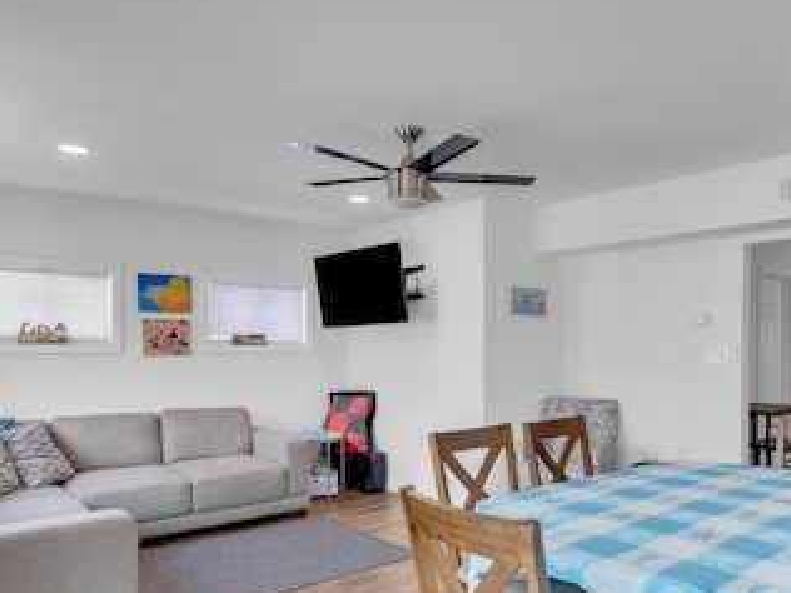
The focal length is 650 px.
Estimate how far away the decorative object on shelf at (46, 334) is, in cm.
485.2
